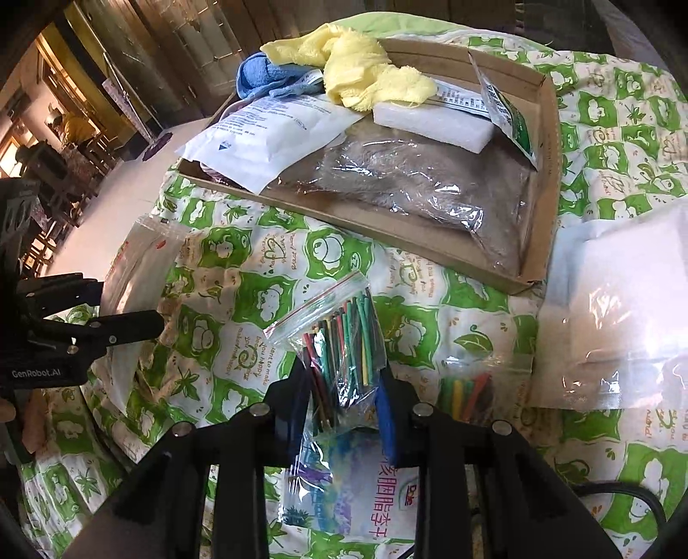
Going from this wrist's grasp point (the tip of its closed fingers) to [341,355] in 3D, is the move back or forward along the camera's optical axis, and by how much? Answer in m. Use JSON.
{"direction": "back", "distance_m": 0.023}

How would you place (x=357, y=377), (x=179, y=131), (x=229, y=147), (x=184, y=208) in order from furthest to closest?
(x=179, y=131) → (x=184, y=208) → (x=229, y=147) → (x=357, y=377)

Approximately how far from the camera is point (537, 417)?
0.329 feet

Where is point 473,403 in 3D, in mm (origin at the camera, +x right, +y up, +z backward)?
(68, -59, -117)

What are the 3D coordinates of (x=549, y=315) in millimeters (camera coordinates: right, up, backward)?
(119, -14, -117)

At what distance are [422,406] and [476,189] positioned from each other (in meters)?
0.110

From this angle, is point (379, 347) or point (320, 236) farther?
point (320, 236)

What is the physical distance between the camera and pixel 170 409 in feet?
0.484

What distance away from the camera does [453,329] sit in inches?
5.30

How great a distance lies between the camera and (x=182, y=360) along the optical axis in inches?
6.45

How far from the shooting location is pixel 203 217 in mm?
205

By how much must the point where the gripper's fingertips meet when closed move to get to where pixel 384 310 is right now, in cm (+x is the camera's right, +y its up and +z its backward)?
(2.2, 2.5, -1.8)

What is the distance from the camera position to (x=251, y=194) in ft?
0.604

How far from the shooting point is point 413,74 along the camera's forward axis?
0.416 feet

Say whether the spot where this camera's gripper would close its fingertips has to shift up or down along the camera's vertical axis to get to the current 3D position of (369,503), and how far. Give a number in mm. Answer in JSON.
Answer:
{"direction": "down", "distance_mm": 71}

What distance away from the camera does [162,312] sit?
18.1 centimetres

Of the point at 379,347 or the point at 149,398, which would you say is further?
the point at 149,398

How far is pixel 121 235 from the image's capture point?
115.2 centimetres

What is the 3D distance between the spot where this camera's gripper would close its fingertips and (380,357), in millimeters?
29

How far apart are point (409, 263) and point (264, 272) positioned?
9.5cm

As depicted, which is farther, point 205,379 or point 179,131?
point 179,131

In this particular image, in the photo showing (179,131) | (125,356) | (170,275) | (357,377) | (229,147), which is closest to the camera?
(357,377)

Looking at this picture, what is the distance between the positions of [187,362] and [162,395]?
0.036m

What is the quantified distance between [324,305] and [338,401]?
42 millimetres

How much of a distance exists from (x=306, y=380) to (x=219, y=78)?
1.769m

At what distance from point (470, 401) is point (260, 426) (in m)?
0.104

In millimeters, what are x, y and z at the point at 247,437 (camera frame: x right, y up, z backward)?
(-26, -41, -62)
